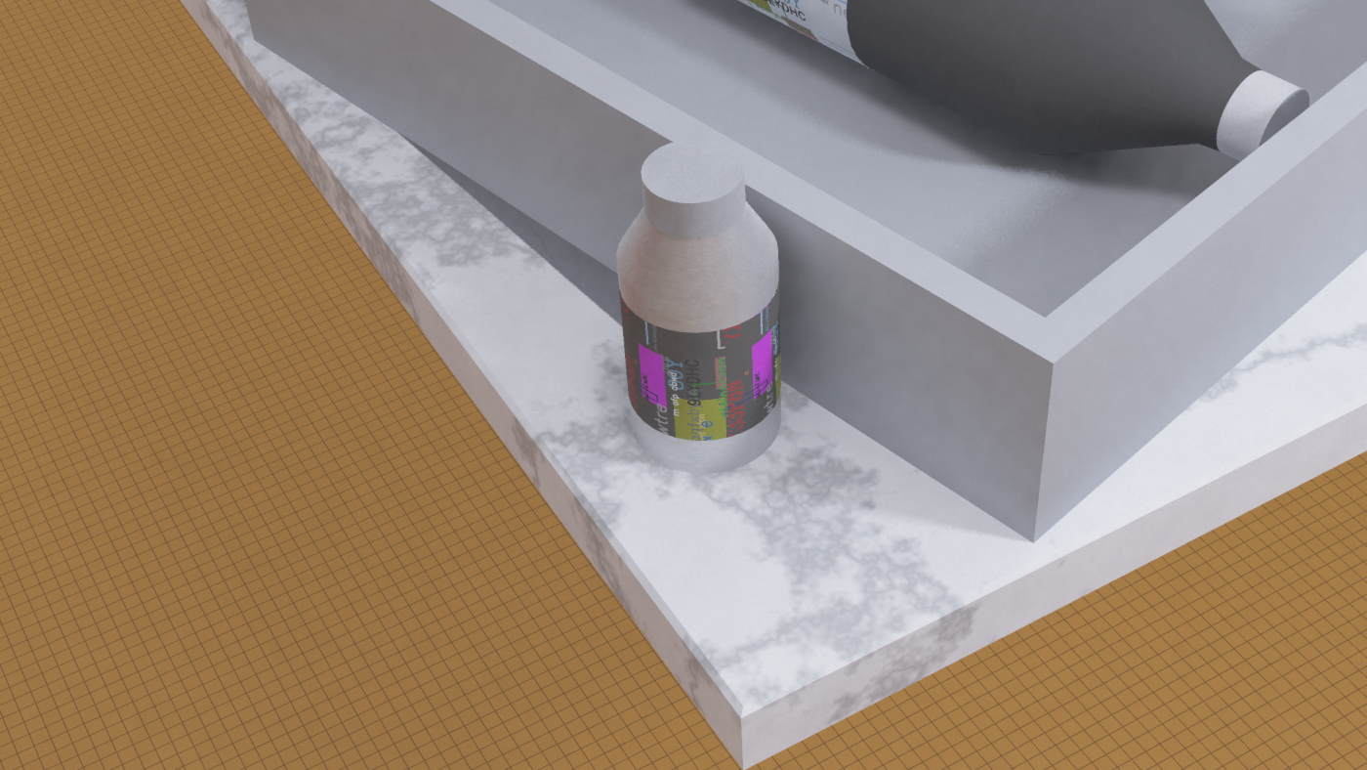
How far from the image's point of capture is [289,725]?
1.605 meters

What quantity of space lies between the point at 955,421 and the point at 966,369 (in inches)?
0.92

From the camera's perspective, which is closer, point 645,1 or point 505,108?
point 505,108

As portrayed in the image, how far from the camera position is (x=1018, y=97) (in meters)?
0.697

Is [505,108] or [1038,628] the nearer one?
[505,108]

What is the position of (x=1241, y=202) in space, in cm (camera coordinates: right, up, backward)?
(16.7, 5.5, -60.7)

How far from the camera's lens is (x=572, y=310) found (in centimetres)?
69.9

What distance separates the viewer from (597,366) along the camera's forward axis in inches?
26.70

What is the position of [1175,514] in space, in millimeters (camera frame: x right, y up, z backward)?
(153, -40, -632)

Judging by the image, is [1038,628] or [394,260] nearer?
[394,260]

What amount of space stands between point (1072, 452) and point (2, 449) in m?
1.443

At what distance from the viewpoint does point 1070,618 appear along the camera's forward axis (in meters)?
1.646

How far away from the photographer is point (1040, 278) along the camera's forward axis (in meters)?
0.695

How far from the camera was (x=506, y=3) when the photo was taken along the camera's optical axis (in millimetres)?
832

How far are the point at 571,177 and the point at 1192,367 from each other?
21.8cm

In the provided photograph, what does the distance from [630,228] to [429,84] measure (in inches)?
6.48

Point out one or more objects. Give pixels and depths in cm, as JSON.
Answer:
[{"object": "bottle", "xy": [700, 313], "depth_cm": 59.3}]

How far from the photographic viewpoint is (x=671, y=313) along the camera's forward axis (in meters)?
0.595
